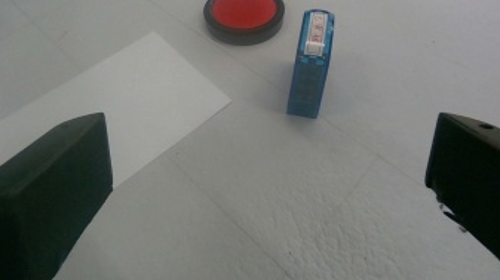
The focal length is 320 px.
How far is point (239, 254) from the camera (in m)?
0.175
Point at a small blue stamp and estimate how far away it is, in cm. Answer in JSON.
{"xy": [310, 62], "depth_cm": 18.3}
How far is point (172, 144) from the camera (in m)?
0.216
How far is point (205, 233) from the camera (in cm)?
18.2
